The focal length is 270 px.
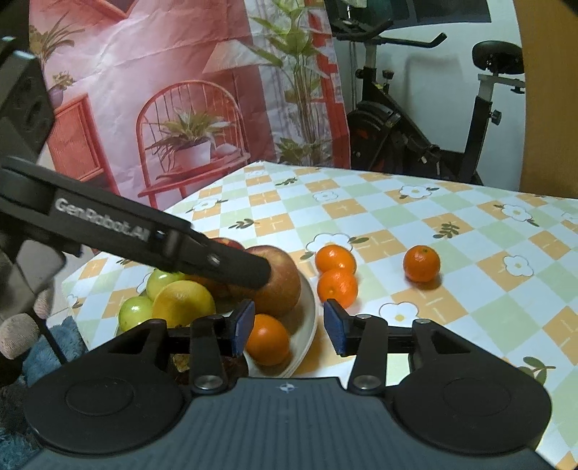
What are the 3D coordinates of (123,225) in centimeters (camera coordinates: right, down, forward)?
(-5.4, -0.4, 7.7)

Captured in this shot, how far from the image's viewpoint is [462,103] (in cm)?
94.3

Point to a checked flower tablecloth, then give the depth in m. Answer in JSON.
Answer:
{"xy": [470, 231], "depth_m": 0.292}

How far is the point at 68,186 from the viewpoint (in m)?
0.062

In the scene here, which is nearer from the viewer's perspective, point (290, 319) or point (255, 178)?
point (290, 319)

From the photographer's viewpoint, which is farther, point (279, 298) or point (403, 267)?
point (403, 267)

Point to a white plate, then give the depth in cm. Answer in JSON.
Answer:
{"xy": [309, 315], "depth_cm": 21.5}

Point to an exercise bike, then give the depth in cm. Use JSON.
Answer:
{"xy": [397, 117], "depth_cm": 103.3}

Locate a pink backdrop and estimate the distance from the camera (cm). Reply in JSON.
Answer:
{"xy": [163, 90], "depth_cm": 77.7}

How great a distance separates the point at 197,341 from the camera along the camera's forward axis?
2.99 inches

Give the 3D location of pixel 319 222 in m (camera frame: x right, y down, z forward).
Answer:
(0.046, -0.024, 0.382)

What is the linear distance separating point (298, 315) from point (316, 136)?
3.485 ft

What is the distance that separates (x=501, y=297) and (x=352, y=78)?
1574 mm

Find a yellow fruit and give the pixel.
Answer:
[182, 302]

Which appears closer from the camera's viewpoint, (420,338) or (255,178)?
(420,338)

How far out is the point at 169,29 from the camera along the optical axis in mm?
680

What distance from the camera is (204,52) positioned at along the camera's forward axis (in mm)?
781

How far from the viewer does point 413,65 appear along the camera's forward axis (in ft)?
3.511

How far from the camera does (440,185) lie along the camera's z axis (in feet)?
1.391

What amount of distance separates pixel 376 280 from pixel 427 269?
0.181 ft

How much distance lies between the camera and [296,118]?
3.517 ft

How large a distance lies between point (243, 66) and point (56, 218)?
1.048 metres
